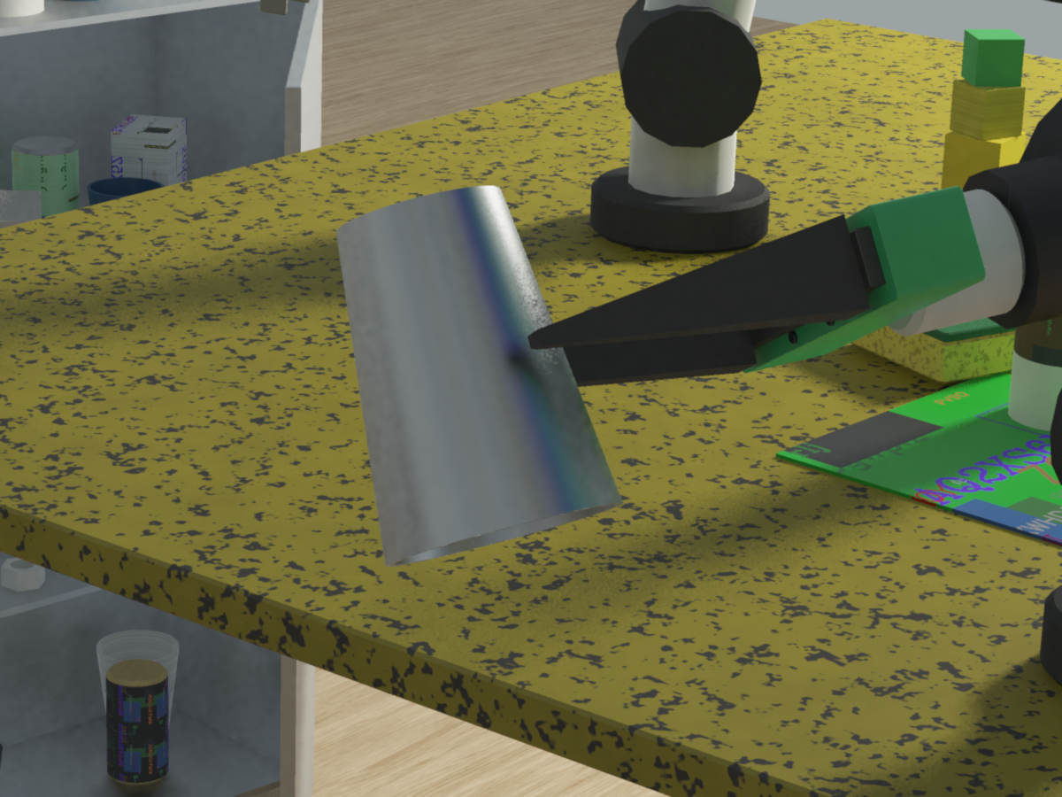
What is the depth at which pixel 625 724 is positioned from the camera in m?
1.381

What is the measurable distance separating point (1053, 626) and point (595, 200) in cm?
79.5

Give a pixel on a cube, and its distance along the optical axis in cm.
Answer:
(987, 111), 217.8 cm

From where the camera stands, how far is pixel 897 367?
1.899m

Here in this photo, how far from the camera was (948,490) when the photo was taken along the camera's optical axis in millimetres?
1682

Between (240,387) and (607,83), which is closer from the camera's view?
(240,387)

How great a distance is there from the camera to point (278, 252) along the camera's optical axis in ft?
6.880

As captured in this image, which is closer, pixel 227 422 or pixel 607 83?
pixel 227 422

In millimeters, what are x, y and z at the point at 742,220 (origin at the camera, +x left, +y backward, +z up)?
(-149, -2132, 125)

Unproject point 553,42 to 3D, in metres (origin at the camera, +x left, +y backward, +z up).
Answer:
(-0.052, -6.962, 0.820)

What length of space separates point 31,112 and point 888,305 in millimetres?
2218

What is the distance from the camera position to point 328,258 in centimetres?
208.9

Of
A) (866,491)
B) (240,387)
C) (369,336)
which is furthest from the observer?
(240,387)

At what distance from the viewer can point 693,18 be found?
2.082 meters

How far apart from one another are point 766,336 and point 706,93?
1023mm

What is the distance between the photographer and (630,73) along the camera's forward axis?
2094 millimetres

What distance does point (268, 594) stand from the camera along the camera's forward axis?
1513 millimetres

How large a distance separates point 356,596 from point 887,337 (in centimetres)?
51.3
